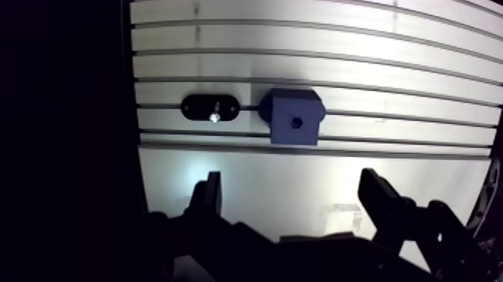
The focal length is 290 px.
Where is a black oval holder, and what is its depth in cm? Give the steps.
Position in the image: (196, 106)
Edge pixels: (180, 108), (240, 108)
Size in pixels = 240 - 180 = 60 px
Physical size ~ 10.6 cm
Distance = focal length * physical size / size in pixels = 290 * 10.6 / 60 = 51.2 cm
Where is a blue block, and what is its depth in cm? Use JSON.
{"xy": [293, 136], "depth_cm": 44.4}
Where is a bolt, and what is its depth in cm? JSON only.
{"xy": [215, 115], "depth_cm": 46.0}
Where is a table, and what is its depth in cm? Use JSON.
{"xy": [314, 176], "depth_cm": 53.7}
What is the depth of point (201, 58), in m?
0.473
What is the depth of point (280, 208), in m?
0.570
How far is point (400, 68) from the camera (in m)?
0.450
